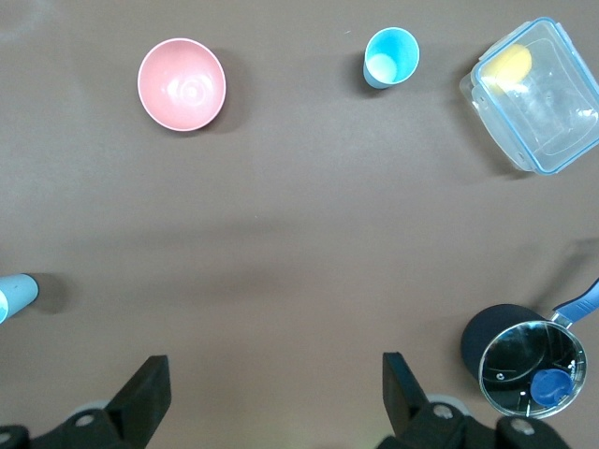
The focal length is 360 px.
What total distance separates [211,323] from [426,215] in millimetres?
427

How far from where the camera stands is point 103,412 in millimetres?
106

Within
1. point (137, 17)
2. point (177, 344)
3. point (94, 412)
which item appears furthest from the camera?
point (177, 344)

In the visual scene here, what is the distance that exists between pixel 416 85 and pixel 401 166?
13.3 centimetres

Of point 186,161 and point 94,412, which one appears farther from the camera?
point 186,161

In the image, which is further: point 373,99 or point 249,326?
point 249,326

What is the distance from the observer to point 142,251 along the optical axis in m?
0.64

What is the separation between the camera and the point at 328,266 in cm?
63.9

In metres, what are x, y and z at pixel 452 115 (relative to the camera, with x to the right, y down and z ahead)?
(0.249, -0.183, 0.595)

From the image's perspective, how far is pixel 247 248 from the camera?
636 millimetres

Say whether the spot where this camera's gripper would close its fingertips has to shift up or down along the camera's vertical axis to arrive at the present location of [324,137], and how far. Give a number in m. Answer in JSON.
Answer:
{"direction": "up", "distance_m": 0.208}

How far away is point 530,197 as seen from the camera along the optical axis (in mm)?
615

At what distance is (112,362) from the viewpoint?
0.68 m

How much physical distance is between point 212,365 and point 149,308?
158mm

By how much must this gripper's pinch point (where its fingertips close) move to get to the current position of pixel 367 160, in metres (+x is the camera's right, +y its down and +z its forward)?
(0.121, -0.170, 0.445)

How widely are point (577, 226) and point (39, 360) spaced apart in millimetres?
1006

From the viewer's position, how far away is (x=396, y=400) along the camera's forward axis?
0.418 ft

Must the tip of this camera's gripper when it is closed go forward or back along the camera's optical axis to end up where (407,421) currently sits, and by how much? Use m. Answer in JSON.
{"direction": "back", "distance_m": 0.050}

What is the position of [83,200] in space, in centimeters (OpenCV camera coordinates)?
(-38.0, -4.4, 62.6)

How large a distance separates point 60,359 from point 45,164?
36.4cm

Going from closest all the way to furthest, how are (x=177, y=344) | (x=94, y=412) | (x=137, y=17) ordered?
(x=94, y=412)
(x=137, y=17)
(x=177, y=344)

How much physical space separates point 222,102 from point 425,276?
0.45m

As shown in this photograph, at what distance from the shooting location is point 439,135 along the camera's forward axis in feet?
1.97

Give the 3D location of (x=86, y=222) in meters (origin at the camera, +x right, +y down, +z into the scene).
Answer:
(-0.379, -0.007, 0.632)

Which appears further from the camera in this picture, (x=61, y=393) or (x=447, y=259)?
(x=61, y=393)

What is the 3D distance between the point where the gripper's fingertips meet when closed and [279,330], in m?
0.52

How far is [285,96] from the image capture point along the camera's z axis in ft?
1.95
